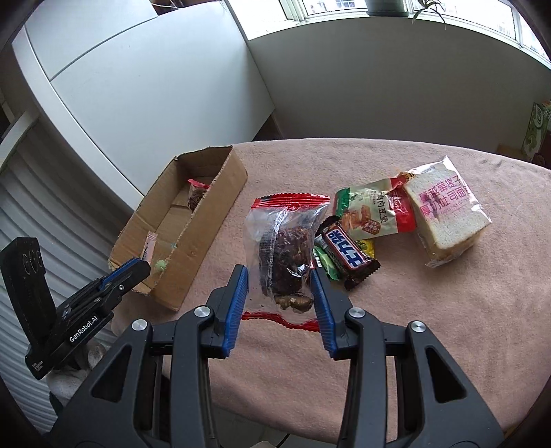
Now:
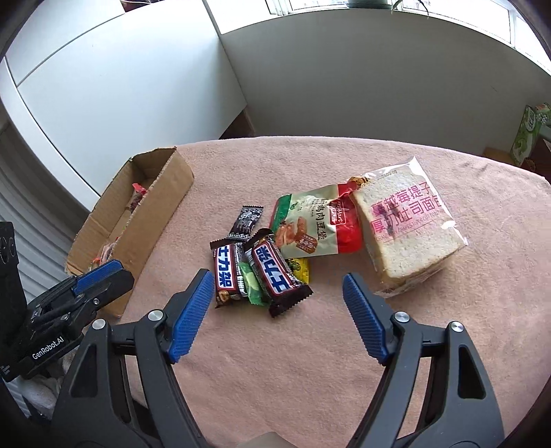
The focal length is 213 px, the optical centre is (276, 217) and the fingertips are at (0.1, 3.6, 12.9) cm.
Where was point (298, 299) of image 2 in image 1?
[369, 273]
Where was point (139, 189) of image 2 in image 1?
[199, 184]
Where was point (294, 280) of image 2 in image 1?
[366, 256]
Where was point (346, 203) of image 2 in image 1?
[399, 193]
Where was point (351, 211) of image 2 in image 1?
[404, 199]
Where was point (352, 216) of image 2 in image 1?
[406, 203]
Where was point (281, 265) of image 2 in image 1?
[354, 244]
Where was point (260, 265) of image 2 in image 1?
[334, 247]
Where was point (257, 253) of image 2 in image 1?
[329, 237]
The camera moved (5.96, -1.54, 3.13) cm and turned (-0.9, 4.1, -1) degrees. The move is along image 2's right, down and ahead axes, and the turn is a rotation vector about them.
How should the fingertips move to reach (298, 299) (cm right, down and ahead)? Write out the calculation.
Match in image 1: (369, 273)
Lens distortion: too large to triangulate
Depth ≈ 16.9 cm
Right of the camera ≈ 1.9 cm
Down from the camera ≈ 6.9 cm
From the fingertips = (right, down, depth) − fingertips = (1.9, 6.9, 16.9) − (0.1, 3.6, 12.9) = (1.8, 3.3, 4.0) cm
Is that point where the fingertips would close? no
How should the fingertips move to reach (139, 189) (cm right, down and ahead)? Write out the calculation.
Match in image 1: (199, 184)
Lens distortion: too large to triangulate
Depth ≈ 25.3 cm
Right of the camera ≈ -19.3 cm
Down from the camera ≈ -4.0 cm
From the fingertips = (right, down, depth) − fingertips = (-19.3, -4.0, 25.3) − (0.1, 3.6, 12.9) = (-19.4, -7.6, 12.4) cm
Is that point where the fingertips would close? no
